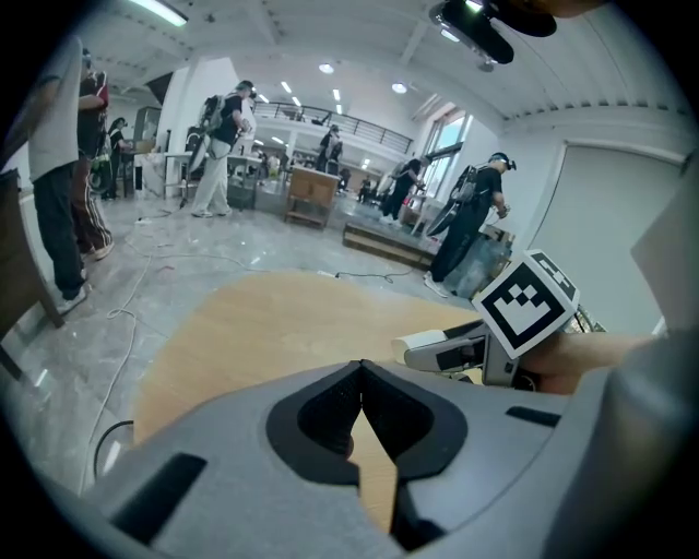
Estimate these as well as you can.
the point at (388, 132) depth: 4.32 metres
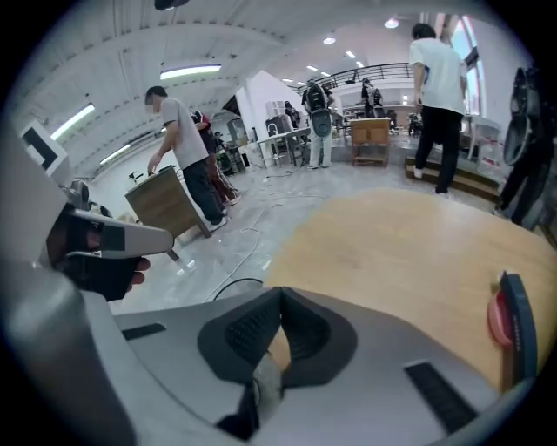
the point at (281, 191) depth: 1.72 metres
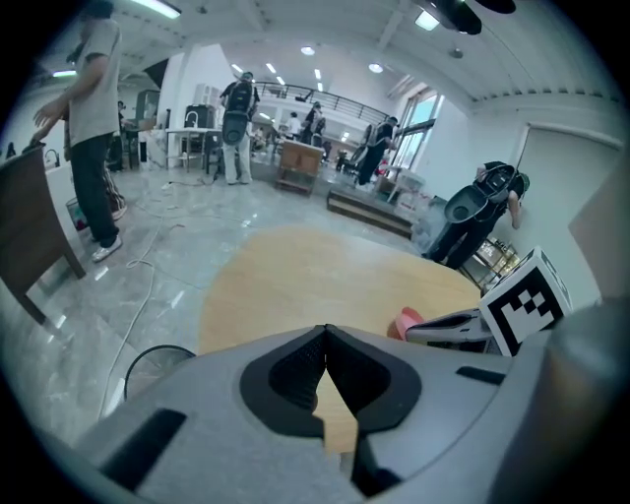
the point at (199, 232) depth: 0.90 metres
